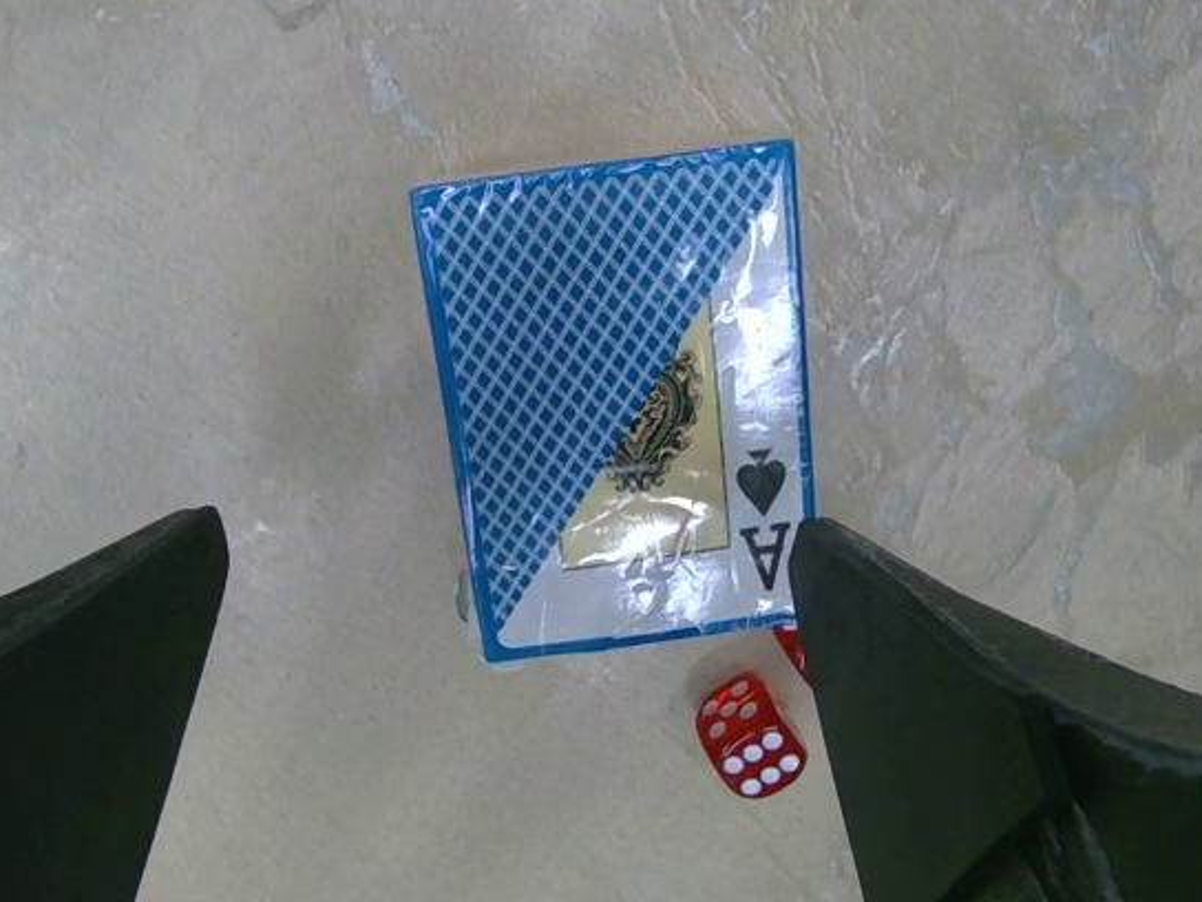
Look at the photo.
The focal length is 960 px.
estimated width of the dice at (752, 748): 0.6 in
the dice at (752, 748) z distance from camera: 7.6 in
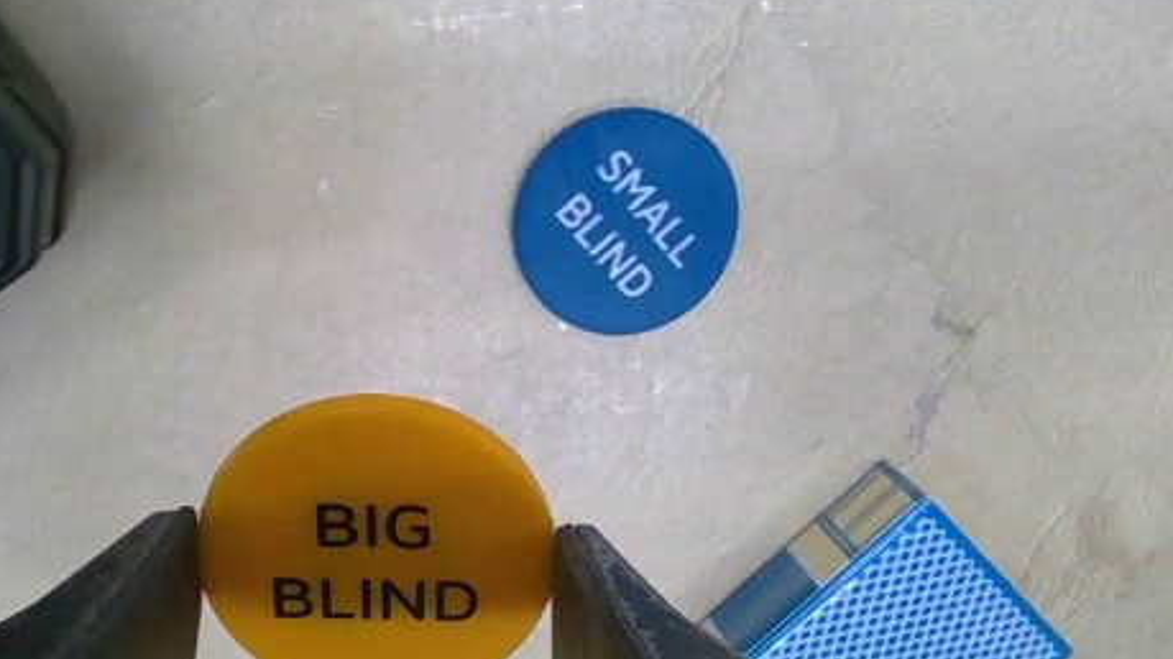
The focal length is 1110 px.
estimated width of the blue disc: 1.9 in
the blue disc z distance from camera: 9.2 in
